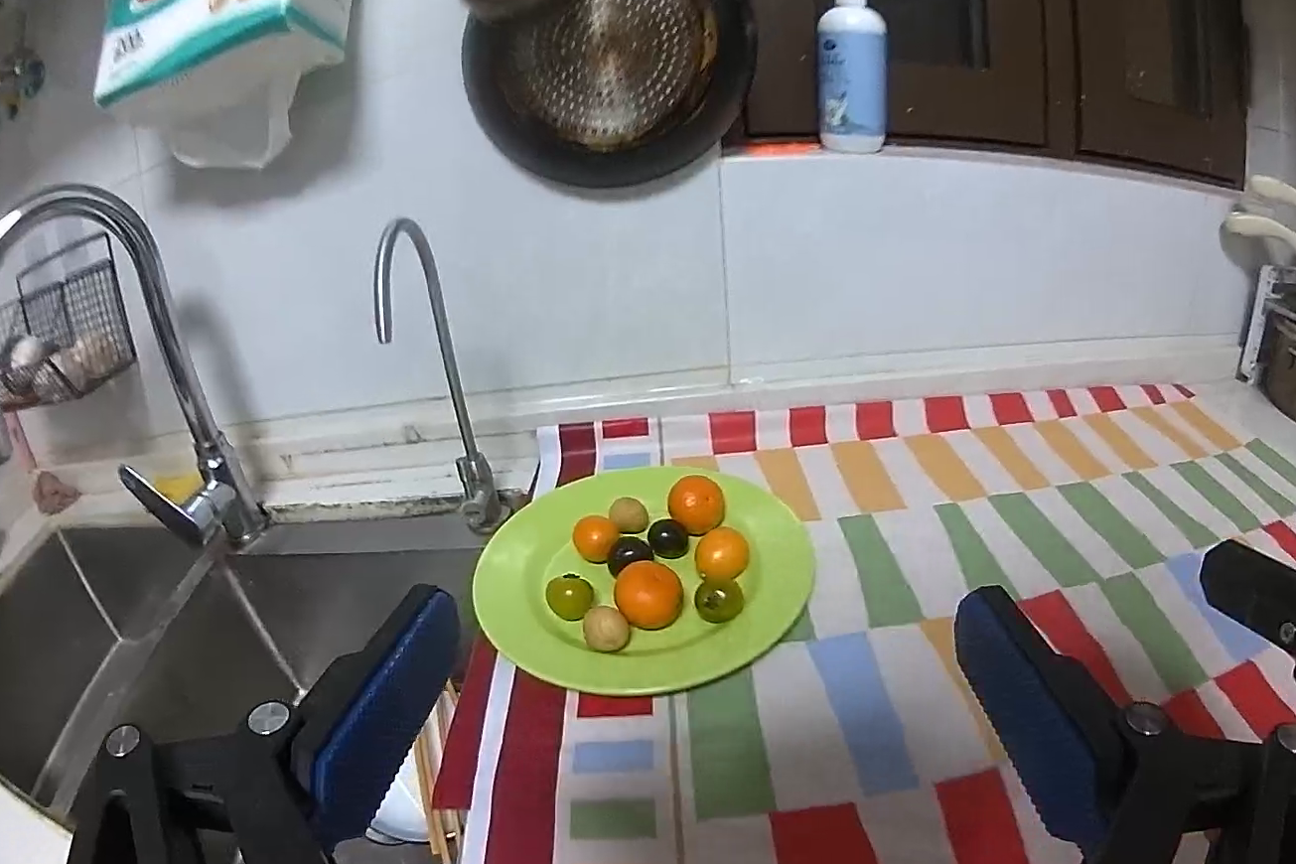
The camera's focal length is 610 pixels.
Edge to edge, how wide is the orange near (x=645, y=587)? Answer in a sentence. The physical width of the orange near (x=645, y=587) comes out to 3.9 cm.
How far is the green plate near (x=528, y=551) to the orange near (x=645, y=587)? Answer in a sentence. The segment joining the green plate near (x=528, y=551) and the orange near (x=645, y=587) has a length of 11.2 cm.
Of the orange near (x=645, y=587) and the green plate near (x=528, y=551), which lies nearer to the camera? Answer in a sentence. In the depth comparison of the orange near (x=645, y=587) and the green plate near (x=528, y=551), the closer one is the orange.
